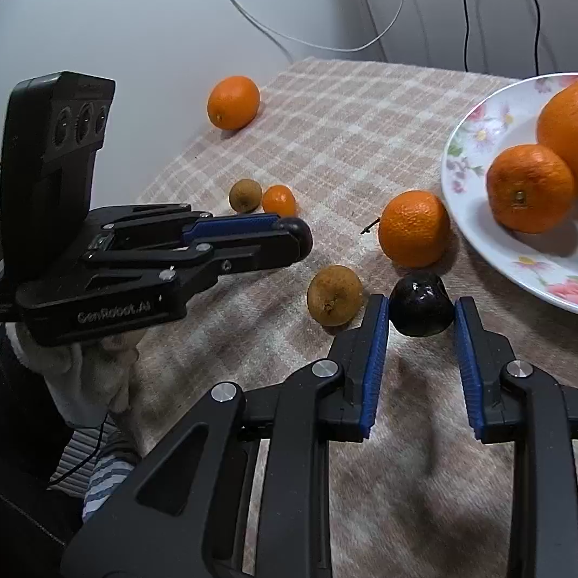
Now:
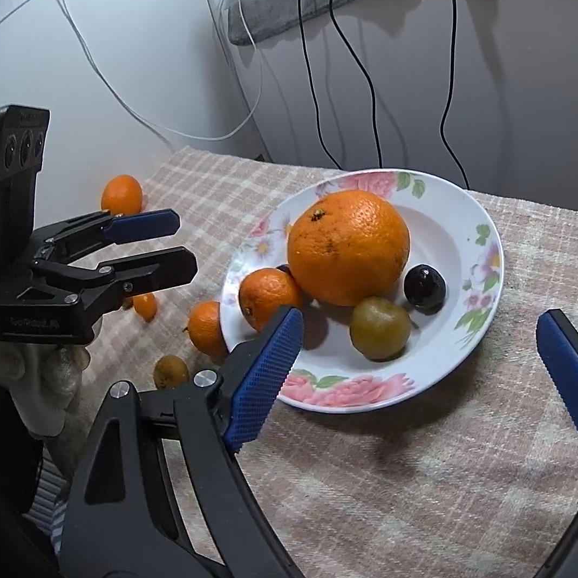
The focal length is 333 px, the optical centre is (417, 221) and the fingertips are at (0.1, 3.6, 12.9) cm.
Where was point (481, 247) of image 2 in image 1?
out of view
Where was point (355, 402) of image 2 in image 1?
out of view
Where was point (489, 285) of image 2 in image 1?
out of view
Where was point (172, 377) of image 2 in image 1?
[343, 296]
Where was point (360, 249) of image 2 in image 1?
out of view
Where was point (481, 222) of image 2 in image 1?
out of view
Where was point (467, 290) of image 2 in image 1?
out of view
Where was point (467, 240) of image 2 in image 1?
out of view
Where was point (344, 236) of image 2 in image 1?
out of view
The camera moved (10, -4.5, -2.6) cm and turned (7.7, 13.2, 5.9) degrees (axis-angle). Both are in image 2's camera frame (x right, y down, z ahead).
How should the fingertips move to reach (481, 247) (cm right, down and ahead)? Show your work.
Same point in image 1: out of view, so can't triangulate
Depth by eye ~ 19.2 cm
Right of the camera = (x - centre x) * depth / focal length = (481 - 417) * 19.2 / 333 = 3.7 cm
Down from the camera = (y - centre y) * depth / focal length = (247 - 221) * 19.2 / 333 = 1.5 cm
Offset = (right, down, depth) - fingertips = (3.7, 1.5, 19.2) - (0.1, 3.6, 12.9) = (3.6, -2.1, 6.3) cm
Between the fingers? no
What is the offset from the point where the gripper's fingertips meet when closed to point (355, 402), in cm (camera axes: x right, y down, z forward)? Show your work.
Same point in image 1: out of view, so can't triangulate
Depth by eye ~ 13.1 cm
Right of the camera ~ -2.8 cm
Down from the camera ~ 8.1 cm
Offset = (right, down, depth) - fingertips = (-2.8, 8.1, 13.1) - (0.1, 3.6, 12.9) = (-2.9, 4.5, 0.2) cm
Between the fingers? no
